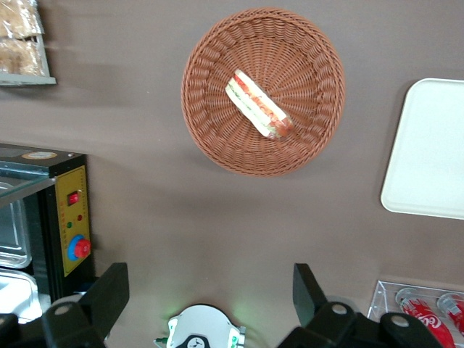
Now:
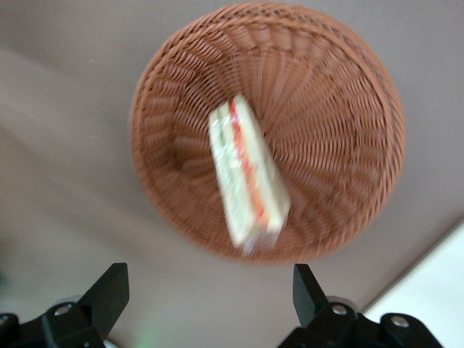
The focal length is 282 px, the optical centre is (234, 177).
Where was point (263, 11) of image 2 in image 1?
[232, 19]
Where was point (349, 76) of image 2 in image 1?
[291, 32]
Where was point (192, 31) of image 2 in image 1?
[201, 44]
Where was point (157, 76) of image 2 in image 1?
[190, 76]
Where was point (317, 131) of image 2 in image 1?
[290, 73]
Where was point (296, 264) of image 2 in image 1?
on the gripper
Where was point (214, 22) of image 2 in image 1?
[210, 35]
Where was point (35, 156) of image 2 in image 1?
[126, 169]
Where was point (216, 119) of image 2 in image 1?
[229, 88]
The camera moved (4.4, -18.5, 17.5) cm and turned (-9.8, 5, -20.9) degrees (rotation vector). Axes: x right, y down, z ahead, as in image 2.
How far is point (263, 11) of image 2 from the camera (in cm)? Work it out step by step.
In image 1: (232, 19)
Lens distortion: small
With the camera's turn undone = (232, 19) rotated by (9.8, -5, 20.9) degrees = (279, -43)
Disparity in y = -43 - 11 = -54 px
Pixels from centre = -43 - 177 = -220 px
Depth = (focal length × move down - pixels from centre × move ahead) / disparity = (282 × (-18.5) - (-220) × 17.5) / (-54) = (-5217 - (-3850)) / (-54) = -1367 / (-54) = 25.3 cm
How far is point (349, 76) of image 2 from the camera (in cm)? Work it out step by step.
In image 1: (291, 32)
Lens distortion: small
With the camera's turn undone = (291, 32) rotated by (9.8, -5, 20.9) degrees = (331, -1)
Disparity in y = -1 - 76 = -77 px
Pixels from centre = -1 - 177 = -178 px
Depth = (focal length × move down - pixels from centre × move ahead) / disparity = (282 × (-18.5) - (-178) × 17.5) / (-77) = (-5217 - (-3115)) / (-77) = -2102 / (-77) = 27.3 cm
